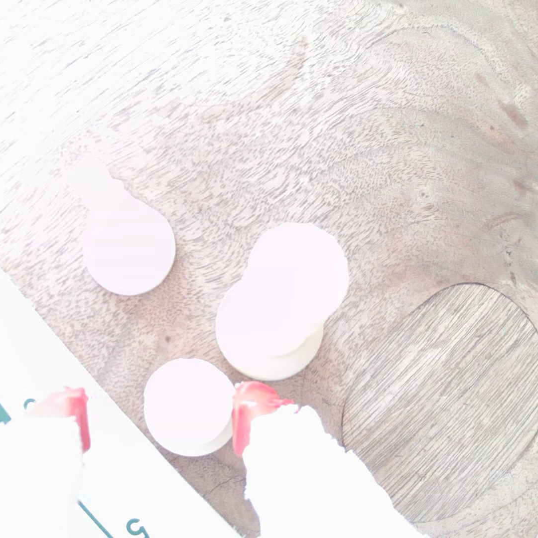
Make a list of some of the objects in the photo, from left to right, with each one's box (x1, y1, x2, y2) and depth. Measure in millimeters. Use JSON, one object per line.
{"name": "white chess piece", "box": [68, 158, 176, 295], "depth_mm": 144}
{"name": "white chess piece", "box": [143, 358, 235, 456], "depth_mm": 136}
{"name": "white chess piece", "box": [216, 223, 349, 381], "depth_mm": 114}

